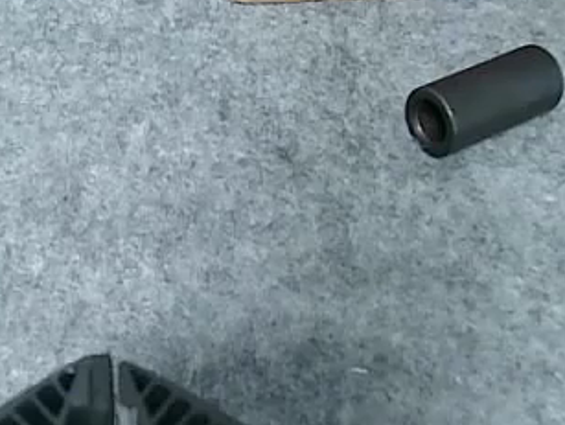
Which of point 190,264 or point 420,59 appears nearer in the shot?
point 190,264

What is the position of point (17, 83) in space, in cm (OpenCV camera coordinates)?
(-6.6, -3.2, 20.1)

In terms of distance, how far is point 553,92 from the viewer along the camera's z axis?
21.6 centimetres

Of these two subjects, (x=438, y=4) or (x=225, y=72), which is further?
(x=438, y=4)

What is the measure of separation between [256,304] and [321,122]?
0.053 meters

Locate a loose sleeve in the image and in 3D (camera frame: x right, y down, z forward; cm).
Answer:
[484, 100], at (4.7, -2.7, 20.8)

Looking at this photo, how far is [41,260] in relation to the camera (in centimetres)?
18.2

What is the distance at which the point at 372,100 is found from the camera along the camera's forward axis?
0.725 ft

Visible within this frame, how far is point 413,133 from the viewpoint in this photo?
0.712 ft

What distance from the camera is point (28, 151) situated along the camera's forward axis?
193 mm

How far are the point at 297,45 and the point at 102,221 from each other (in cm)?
7.4

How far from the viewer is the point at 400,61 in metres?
0.229

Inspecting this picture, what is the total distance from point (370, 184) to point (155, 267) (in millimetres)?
58

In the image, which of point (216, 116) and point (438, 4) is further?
point (438, 4)

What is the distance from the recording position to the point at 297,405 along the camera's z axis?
0.590 ft

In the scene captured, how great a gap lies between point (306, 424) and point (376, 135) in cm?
7.7

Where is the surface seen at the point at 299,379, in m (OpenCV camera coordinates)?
(0.004, 0.037, 0.182)

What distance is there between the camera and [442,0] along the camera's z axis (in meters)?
0.242
